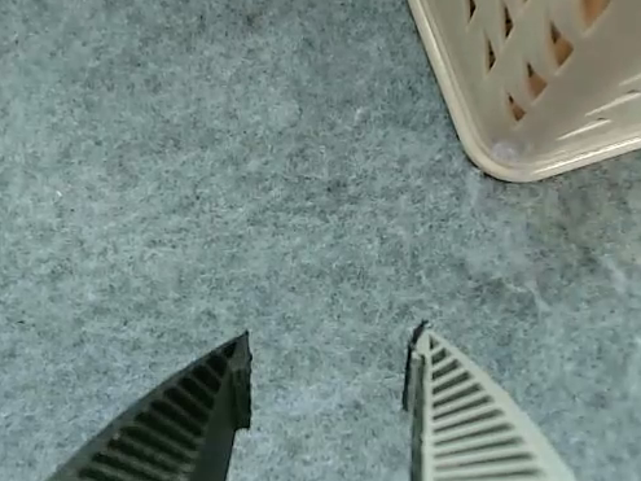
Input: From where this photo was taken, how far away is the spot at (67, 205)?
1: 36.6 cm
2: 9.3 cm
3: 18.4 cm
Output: 3
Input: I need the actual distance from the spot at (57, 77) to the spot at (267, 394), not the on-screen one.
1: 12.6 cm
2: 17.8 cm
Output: 1
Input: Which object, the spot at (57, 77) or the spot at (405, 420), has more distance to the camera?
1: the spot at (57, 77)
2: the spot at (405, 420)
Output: 1
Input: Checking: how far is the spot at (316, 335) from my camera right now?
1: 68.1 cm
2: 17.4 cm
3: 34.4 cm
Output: 2
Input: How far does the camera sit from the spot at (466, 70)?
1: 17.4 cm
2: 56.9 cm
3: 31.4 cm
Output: 1
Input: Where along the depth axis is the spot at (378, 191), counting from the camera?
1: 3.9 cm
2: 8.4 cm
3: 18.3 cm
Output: 3
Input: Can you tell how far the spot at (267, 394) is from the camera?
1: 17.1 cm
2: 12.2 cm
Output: 1
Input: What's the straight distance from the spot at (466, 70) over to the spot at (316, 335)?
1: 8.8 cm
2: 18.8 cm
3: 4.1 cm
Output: 1
